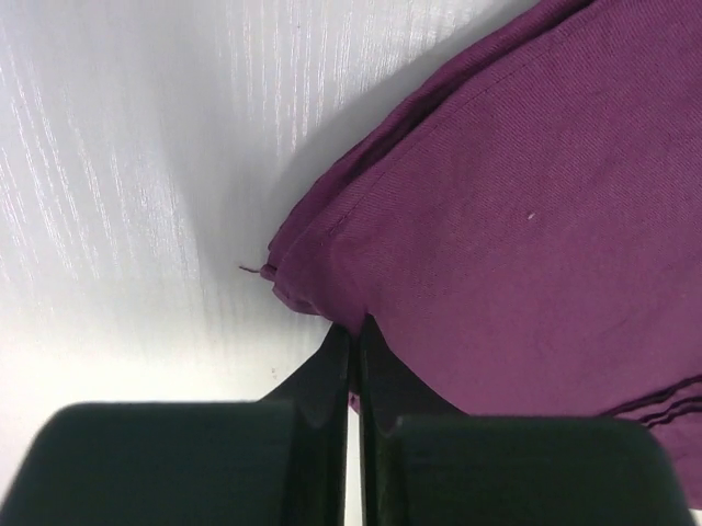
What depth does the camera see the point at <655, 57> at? The point at <655, 57> sits about 113 mm away.
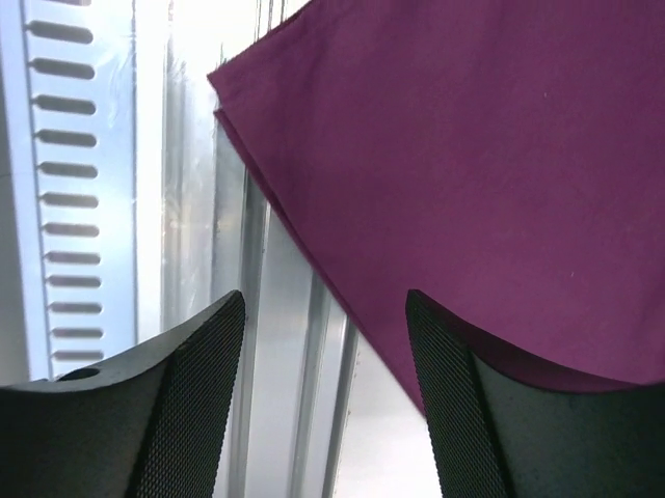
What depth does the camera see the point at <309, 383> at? The point at <309, 383> sits about 183 mm away.
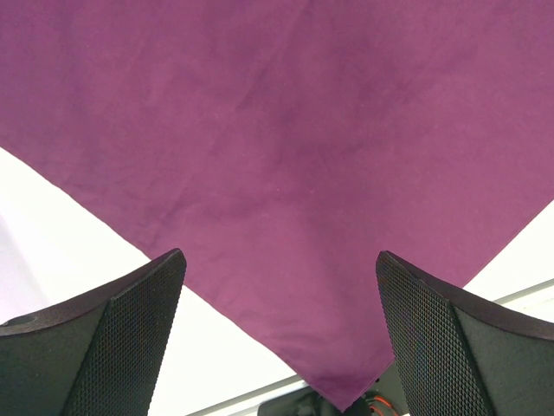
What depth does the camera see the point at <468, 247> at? The point at <468, 247> sits about 347 mm away.
